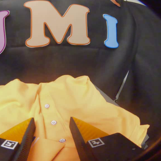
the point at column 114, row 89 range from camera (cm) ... 89.0
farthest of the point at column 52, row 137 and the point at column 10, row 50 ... point at column 10, row 50
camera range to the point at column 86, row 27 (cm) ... 42.1
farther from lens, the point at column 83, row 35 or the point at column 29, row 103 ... point at column 83, row 35
